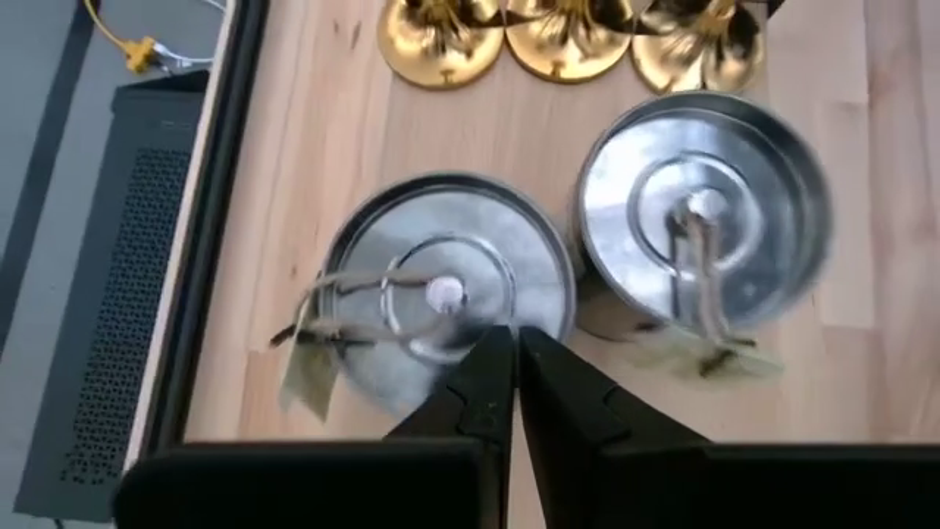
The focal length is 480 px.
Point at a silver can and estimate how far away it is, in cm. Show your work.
Location: (699, 152)
Endpoints: (577, 217), (832, 213)
Span in the image = sqrt((832 - 577)^2 + (217 - 213)^2) = 255 px
Physical span: about 7.5 cm
Depth = focal length * physical span / span in the image = 480 * 7.5 / 255 = 14.1 cm
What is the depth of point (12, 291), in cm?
123.8
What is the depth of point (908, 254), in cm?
37.4
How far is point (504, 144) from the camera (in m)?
0.242
